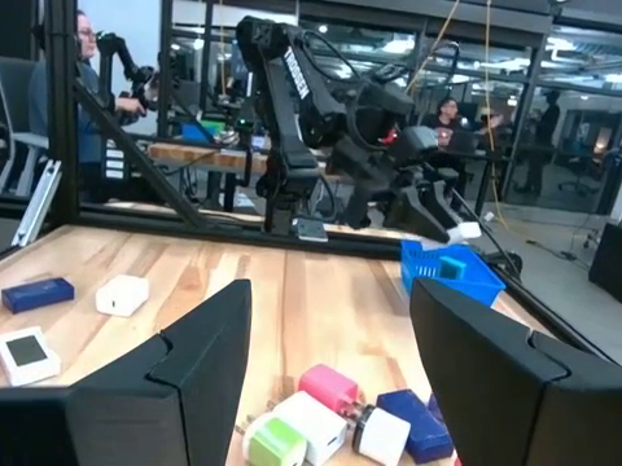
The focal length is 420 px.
Wrist-cam up/down from the tool axis toward the small white display at (31,363) = down
the small white display at (31,363) sideways correction = 235 mm to the left
viewer distance to the small white display at (31,363) = 347 mm
